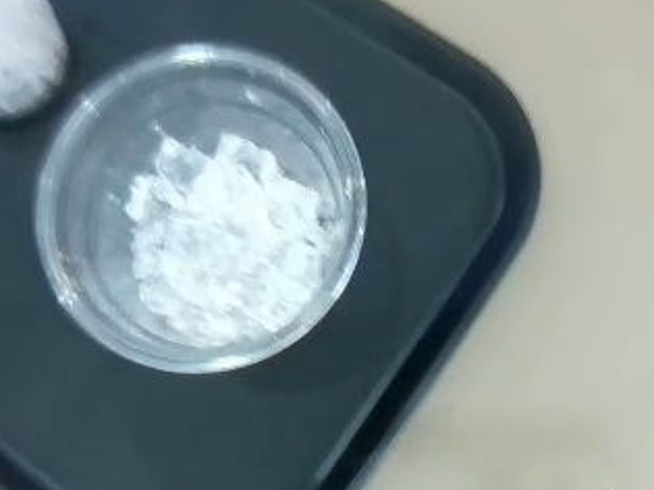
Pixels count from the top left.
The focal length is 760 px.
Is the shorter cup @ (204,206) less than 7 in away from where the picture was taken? Nope
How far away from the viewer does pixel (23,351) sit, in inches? Its depth is about 12.6 in.
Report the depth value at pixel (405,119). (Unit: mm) I'd estimate 318 mm.
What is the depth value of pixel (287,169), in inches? Approximately 11.9 in.
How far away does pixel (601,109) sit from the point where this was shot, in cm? 31.1 cm or so.
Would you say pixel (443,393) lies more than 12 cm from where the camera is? Yep
